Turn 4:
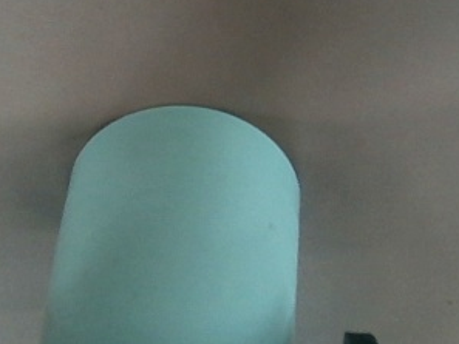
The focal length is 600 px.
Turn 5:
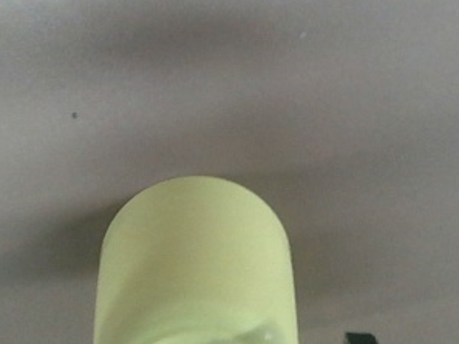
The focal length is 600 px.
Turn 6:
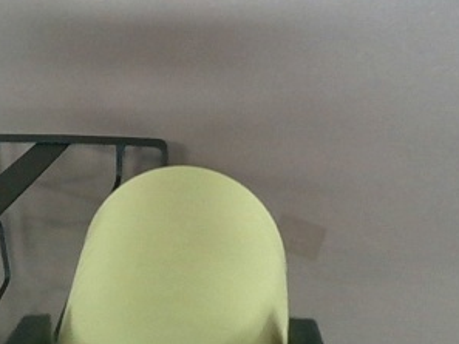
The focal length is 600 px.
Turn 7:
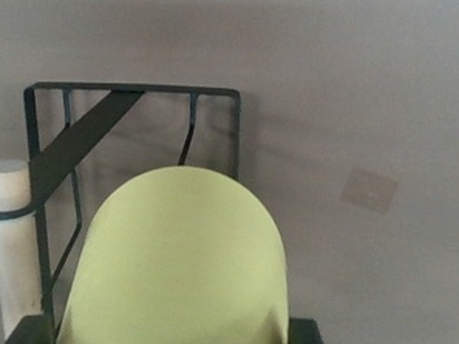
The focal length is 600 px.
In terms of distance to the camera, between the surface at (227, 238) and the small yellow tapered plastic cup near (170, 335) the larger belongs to the surface at (227, 238).
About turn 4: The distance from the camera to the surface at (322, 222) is 0.20 m.
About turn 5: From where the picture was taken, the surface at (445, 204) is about 0.24 m away.
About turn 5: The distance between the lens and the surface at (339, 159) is 0.23 m.
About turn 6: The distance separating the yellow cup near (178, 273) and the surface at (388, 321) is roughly 0.27 m.
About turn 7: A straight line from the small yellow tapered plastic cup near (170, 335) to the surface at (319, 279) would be 0.27 m long.
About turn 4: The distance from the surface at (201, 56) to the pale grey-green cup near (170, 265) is 0.06 m.
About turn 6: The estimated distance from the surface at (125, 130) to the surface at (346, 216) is 0.14 m.
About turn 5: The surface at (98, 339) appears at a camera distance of 0.17 m.
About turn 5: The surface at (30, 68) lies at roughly 0.22 m from the camera.
